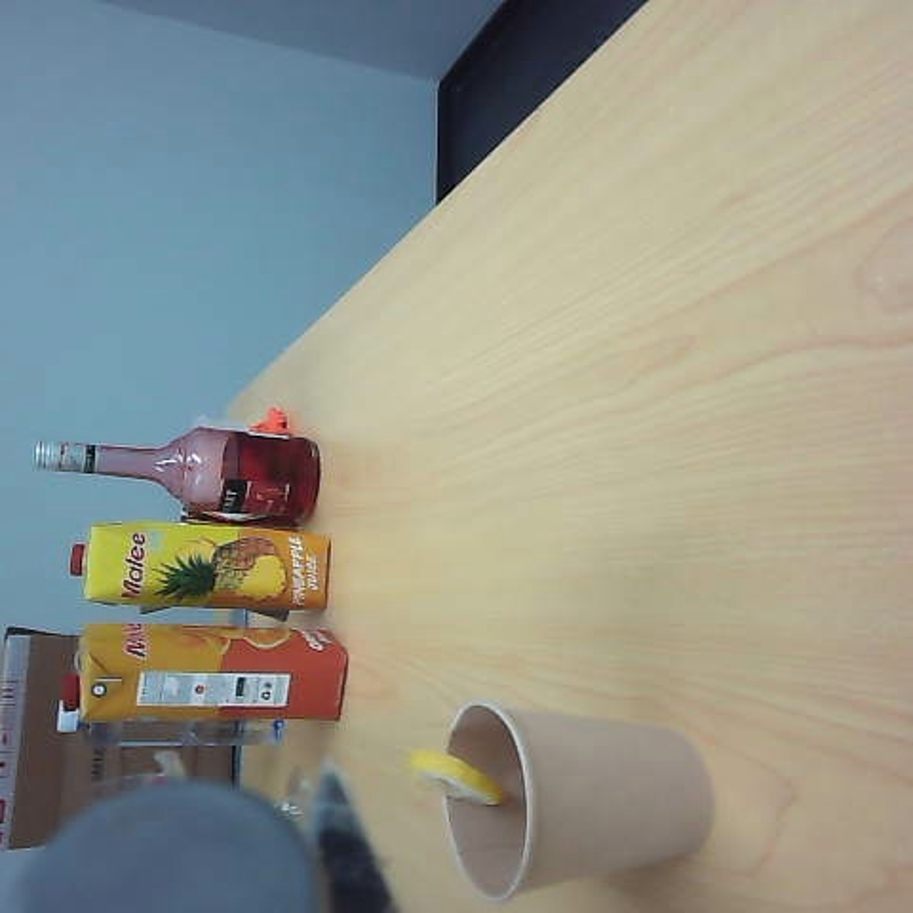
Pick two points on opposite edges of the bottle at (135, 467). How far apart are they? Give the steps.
Physical size ≈ 28.3 cm
Endpoints: (37, 459), (318, 483)
Apparent size = √((318 − 37)² + (483 − 459)²) = 282 px
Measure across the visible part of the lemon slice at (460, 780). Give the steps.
Physical size ≈ 4.1 cm
Endpoints: (413, 754), (499, 803)
Apparent size = √((499 − 413)² + (803 − 754)²) = 99 px
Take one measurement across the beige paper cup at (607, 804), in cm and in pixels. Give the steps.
Physical size ≈ 10.9 cm
Endpoints: (448, 799), (712, 808)
Apparent size = √((712 − 448)² + (808 − 799)²) = 264 px
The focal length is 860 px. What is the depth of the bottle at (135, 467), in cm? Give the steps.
Depth = focal length × physical size / apparent size = 860 × 28.3 / 282 = 86.3 cm
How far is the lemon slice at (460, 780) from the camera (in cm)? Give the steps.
Depth = focal length × physical size / apparent size = 860 × 4.1 / 99 = 35.6 cm
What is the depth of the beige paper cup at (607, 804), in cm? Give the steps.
Depth = focal length × physical size / apparent size = 860 × 10.9 / 264 = 35.5 cm
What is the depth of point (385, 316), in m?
0.778
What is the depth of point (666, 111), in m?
0.428
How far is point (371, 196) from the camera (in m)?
2.085
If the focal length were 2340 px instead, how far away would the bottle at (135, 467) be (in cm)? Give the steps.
Depth = focal length × physical size / apparent size = 2340 × 28.3 / 282 = 234.8 cm
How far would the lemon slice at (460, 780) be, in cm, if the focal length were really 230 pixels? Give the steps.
Depth = focal length × physical size / apparent size = 230 × 4.1 / 99 = 9.5 cm
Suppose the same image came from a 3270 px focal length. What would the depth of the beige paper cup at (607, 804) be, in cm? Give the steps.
Depth = focal length × physical size / apparent size = 3270 × 10.9 / 264 = 135.0 cm
